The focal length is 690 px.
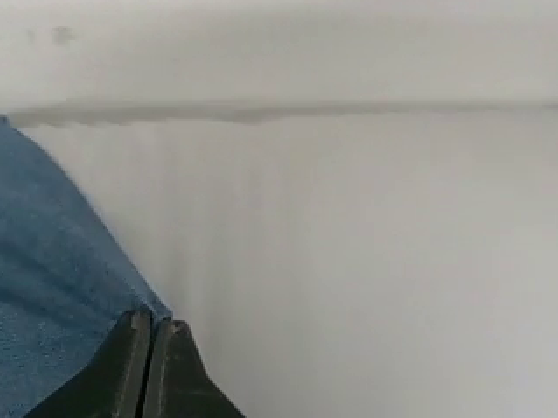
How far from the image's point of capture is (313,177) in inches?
14.27

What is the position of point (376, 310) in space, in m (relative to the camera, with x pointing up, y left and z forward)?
(-0.053, -0.049, 0.361)

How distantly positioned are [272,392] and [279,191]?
101mm

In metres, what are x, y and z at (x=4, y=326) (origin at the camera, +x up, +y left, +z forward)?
(-0.047, 0.111, 0.265)

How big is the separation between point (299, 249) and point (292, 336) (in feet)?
0.146

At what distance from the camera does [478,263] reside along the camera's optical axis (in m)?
0.382

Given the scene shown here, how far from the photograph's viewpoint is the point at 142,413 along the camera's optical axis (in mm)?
88

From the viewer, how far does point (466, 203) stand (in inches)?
15.11

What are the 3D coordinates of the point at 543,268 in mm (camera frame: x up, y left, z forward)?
(-33, -141, 393)

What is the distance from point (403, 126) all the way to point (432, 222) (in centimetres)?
5.4

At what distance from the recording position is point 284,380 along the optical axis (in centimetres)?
33.5

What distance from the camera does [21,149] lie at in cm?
30.1

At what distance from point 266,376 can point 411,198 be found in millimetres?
122

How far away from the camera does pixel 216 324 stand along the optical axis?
33.0 cm

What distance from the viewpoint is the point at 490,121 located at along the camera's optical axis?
1.306 feet

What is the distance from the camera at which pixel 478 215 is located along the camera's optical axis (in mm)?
385
